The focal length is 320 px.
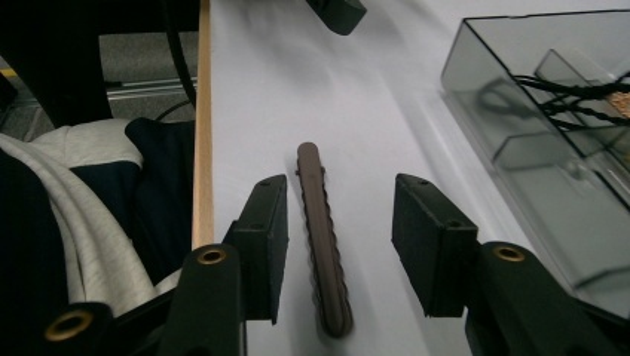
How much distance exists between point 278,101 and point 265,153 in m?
0.039

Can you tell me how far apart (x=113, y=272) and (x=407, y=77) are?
203 millimetres

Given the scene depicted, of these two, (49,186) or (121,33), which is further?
(121,33)

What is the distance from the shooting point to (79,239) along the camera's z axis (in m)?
0.171

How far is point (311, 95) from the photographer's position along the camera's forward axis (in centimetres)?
18.5

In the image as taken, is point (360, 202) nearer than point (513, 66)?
Yes

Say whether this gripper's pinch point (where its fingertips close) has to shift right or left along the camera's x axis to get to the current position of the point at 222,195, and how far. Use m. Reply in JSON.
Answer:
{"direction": "left", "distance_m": 0.050}

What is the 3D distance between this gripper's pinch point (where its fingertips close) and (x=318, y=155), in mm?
38

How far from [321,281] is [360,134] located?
0.082m

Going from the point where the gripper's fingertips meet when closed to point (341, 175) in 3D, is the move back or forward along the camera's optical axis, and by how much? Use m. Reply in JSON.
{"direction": "forward", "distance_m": 0.040}

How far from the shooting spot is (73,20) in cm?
29.8

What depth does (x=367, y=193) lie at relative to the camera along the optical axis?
0.482 feet

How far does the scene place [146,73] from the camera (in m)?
1.246

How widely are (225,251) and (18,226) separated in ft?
0.503

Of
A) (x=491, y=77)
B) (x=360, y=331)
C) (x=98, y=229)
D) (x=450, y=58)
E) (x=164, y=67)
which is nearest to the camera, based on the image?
(x=360, y=331)

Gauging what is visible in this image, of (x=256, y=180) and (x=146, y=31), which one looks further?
(x=146, y=31)

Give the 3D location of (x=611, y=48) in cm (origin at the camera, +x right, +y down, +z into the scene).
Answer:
(16.7, -7.3, 18.2)

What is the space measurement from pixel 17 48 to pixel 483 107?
387 millimetres

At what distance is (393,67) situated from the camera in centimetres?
20.5

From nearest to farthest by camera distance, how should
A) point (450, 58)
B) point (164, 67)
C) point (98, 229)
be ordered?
point (450, 58), point (98, 229), point (164, 67)

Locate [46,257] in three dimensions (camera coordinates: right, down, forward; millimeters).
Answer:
(-132, 39, 158)

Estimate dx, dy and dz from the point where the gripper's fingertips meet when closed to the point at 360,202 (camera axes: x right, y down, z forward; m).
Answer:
(0.012, 0.004, 0.032)

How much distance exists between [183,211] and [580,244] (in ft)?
0.696

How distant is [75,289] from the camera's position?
6.19 inches

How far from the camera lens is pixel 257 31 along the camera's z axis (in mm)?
222

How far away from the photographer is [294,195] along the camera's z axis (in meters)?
0.145

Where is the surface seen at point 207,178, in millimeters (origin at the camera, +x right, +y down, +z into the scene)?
(-51, 0, 155)
